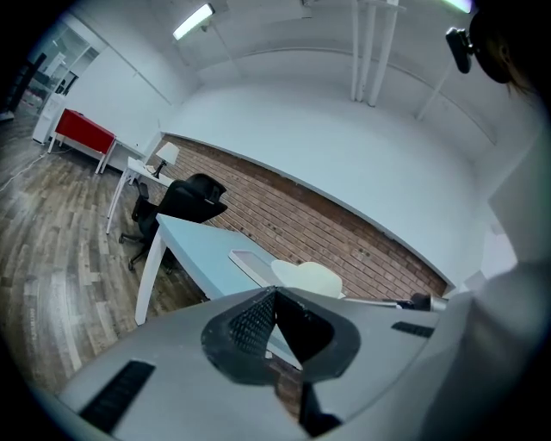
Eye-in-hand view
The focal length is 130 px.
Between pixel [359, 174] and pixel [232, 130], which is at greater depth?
That would be pixel [232, 130].
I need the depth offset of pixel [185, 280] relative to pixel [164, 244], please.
681 mm more distance.
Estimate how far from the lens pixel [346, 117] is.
Close to 1104 mm.
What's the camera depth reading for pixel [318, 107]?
I'd estimate 1214 mm.
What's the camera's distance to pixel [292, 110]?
Looks like 1286 mm.
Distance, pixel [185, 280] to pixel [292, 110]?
approx 2289 mm
